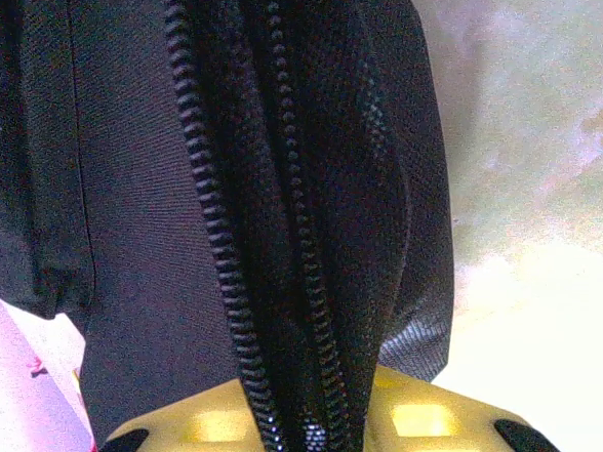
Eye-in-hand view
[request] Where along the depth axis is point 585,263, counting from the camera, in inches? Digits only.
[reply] 3.8
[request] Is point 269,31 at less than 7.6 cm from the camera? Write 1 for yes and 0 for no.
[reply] 1
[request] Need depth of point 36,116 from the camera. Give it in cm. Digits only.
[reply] 18.4
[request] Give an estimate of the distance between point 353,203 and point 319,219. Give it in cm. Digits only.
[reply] 0.7
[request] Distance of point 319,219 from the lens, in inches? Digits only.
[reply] 2.6
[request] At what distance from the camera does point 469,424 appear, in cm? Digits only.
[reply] 6.2
